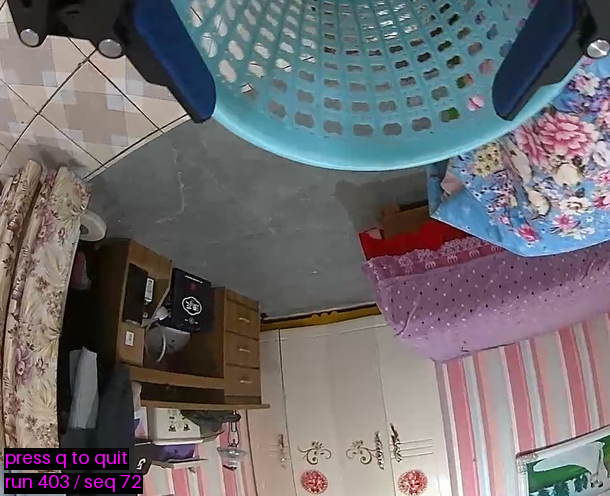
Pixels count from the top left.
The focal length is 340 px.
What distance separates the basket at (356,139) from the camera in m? 0.24 metres
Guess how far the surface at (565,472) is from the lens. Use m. 1.73 metres
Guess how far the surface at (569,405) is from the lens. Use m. 1.97 metres
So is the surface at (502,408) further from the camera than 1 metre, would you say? Yes
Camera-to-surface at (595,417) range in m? 1.80 metres
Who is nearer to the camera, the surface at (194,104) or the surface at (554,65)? The surface at (554,65)
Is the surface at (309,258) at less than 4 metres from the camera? Yes
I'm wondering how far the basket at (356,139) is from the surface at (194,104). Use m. 0.17 metres
